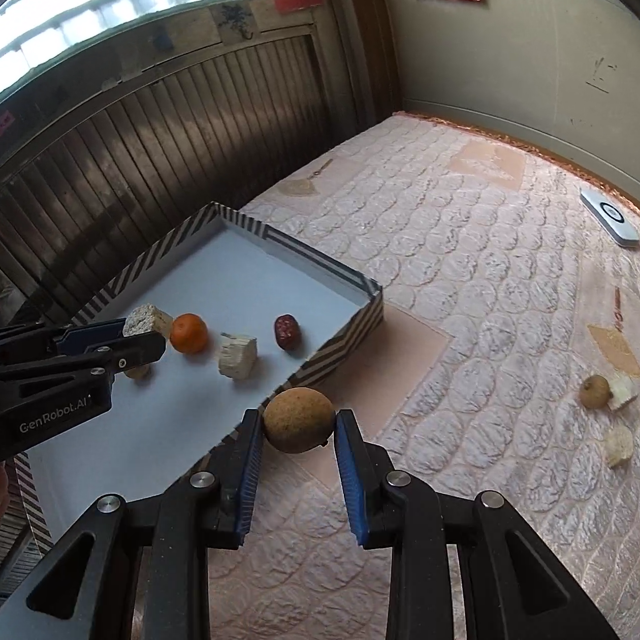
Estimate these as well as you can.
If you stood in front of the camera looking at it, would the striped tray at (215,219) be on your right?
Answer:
Yes.
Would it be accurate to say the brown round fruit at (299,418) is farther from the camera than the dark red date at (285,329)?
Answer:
No.
